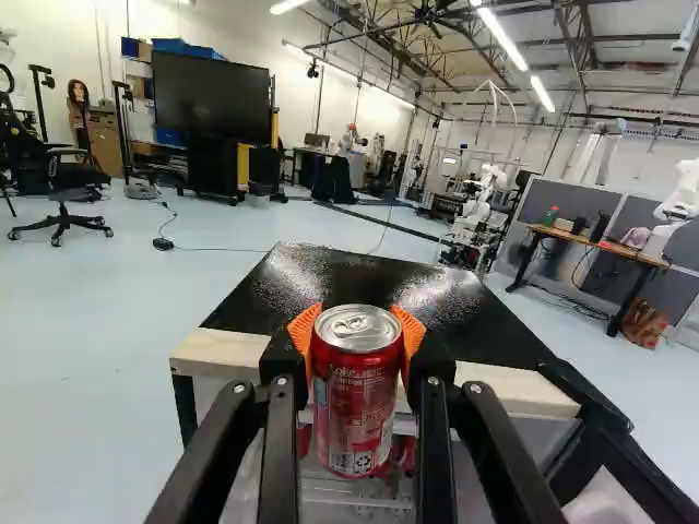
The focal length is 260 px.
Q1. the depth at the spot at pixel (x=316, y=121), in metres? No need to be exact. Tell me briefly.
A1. 6.7 m from the camera.

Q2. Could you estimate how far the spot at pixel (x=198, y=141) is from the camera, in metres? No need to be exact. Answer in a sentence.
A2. I'd estimate 3.6 m.

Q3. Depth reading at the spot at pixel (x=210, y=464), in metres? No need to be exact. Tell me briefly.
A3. 0.1 m, roughly.

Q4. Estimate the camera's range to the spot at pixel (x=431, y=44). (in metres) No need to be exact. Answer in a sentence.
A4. It's about 5.9 m away.

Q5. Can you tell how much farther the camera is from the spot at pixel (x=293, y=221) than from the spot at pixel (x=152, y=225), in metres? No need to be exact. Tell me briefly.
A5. Estimated 1.1 m.

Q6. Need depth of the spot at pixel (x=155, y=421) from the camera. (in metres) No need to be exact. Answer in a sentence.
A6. It's about 0.9 m away.

